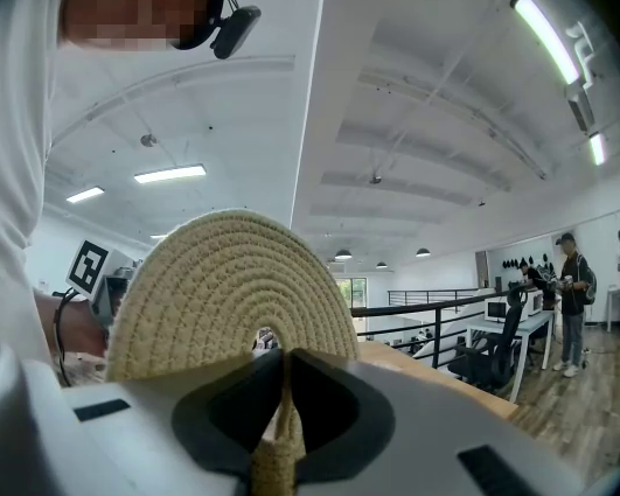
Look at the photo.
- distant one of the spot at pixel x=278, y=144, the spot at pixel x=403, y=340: The spot at pixel x=403, y=340.
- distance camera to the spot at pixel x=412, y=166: 11.9 feet.
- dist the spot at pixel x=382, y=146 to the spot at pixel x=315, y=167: 7.3 feet.
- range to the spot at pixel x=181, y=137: 7.5 feet.
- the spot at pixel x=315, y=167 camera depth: 4.5 feet.
